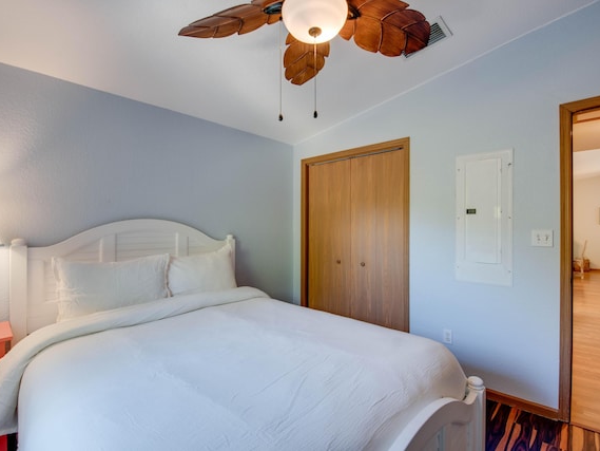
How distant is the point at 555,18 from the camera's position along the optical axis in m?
1.94

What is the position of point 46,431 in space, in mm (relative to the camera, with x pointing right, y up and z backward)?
(-729, -591, -830)

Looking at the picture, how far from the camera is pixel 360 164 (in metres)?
2.93

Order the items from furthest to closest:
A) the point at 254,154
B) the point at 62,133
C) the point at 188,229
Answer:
the point at 254,154 → the point at 188,229 → the point at 62,133

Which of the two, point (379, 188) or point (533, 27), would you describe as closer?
point (533, 27)

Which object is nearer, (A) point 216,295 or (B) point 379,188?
(A) point 216,295

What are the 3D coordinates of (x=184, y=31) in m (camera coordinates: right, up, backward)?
(-0.52, 0.86, -1.30)

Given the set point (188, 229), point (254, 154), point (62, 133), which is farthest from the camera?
point (254, 154)

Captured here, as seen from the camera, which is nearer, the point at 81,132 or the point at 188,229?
the point at 81,132

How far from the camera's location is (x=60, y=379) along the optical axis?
1041 millimetres

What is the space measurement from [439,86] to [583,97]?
34.6 inches

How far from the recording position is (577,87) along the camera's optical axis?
1.89m

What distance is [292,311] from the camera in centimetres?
197

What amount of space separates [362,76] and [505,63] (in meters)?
0.97

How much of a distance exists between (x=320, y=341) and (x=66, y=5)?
207 centimetres

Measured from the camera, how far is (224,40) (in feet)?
5.90

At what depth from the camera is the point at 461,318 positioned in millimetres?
2308

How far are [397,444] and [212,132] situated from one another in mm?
2636

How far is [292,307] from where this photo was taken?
205 cm

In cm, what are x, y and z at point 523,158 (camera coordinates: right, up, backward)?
(150, 45, -205)

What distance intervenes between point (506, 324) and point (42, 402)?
2.56m

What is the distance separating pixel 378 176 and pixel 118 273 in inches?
87.9

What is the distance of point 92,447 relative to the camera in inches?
29.0
